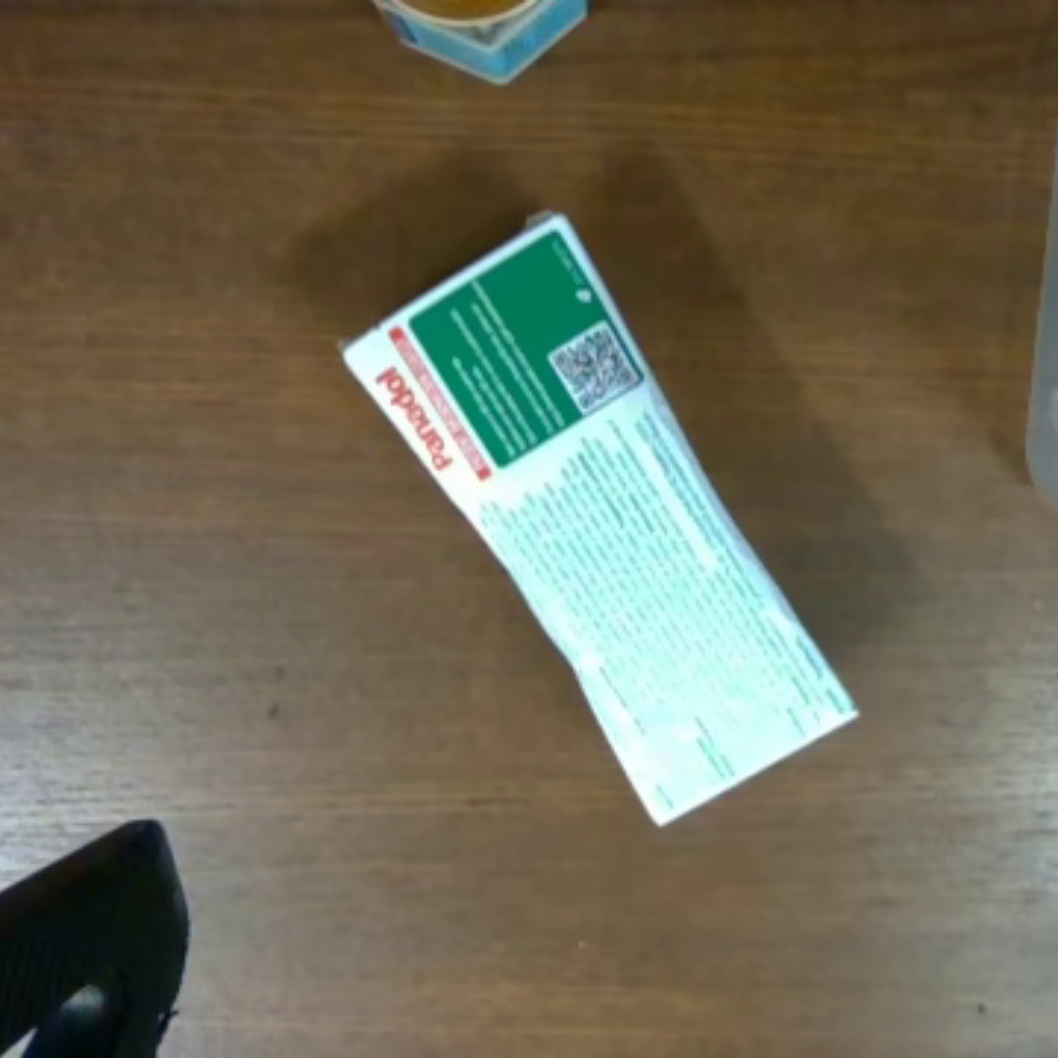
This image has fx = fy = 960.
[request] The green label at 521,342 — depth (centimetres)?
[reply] 18.5
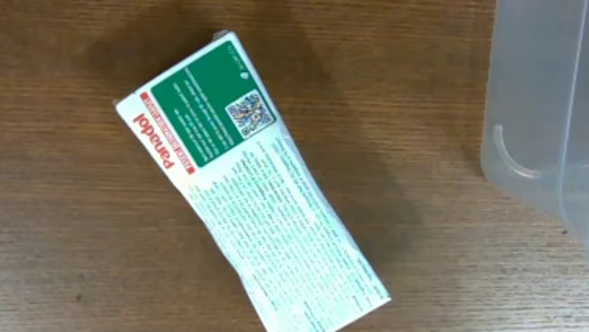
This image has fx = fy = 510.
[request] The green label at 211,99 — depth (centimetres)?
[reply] 18.5
